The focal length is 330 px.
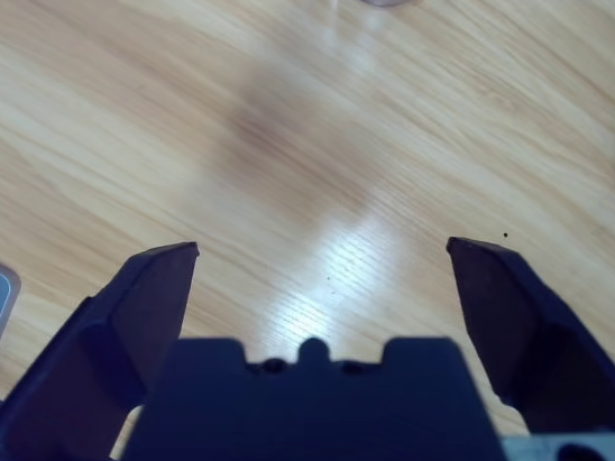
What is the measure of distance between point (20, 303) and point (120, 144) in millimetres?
143

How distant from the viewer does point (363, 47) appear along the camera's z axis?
225 mm

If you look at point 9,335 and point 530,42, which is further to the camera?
point 9,335

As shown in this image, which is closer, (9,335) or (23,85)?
(23,85)

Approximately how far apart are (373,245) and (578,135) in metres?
0.159

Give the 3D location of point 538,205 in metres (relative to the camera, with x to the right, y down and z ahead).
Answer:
(0.164, -0.018, 0.237)

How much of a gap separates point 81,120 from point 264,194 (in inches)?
5.11

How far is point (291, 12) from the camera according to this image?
22.3 centimetres

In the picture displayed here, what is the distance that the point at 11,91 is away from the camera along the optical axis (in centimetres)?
22.7

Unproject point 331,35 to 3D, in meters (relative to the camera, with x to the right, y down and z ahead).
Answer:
(0.016, -0.124, 0.224)

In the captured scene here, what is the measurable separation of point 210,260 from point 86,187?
97mm

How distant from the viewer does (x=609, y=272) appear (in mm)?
243

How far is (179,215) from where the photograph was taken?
0.238 m

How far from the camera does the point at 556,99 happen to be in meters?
0.228

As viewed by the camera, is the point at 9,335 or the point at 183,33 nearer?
the point at 183,33

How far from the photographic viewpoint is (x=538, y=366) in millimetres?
72

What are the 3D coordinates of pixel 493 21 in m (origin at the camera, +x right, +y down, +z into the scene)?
(0.119, -0.134, 0.223)

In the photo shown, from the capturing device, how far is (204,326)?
9.77 inches

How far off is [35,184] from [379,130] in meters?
0.240

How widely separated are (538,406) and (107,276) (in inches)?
10.32

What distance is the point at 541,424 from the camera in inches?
2.76
